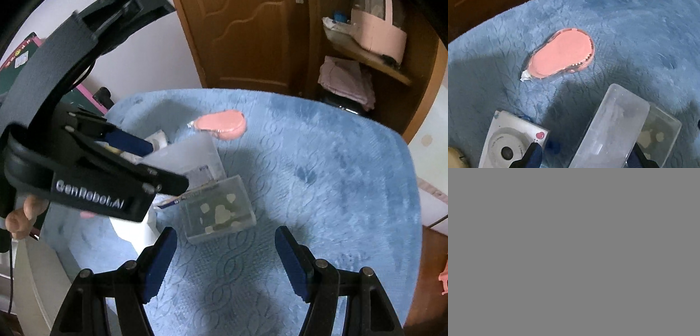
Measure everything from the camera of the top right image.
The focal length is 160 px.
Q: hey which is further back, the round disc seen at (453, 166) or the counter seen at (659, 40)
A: counter
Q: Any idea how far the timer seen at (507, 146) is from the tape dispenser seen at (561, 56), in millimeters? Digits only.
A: 100
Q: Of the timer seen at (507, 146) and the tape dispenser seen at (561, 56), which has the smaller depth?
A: timer
